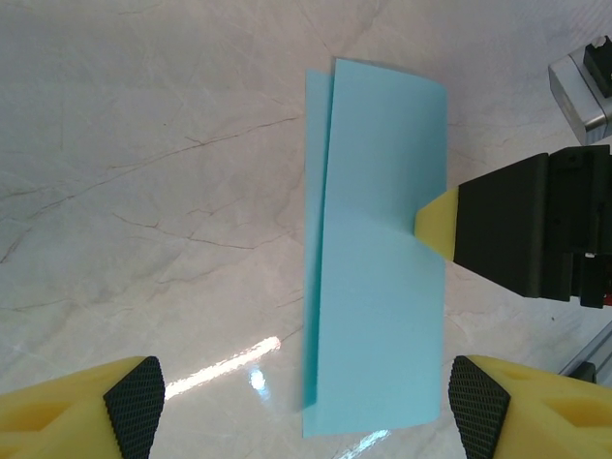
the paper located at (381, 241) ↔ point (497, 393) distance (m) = 0.157
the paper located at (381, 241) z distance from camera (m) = 0.227
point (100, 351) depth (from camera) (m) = 0.137
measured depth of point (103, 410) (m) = 0.067
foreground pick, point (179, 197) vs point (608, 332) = point (179, 197)
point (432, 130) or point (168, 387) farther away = point (432, 130)
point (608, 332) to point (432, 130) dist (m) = 0.445
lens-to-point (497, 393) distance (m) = 0.072
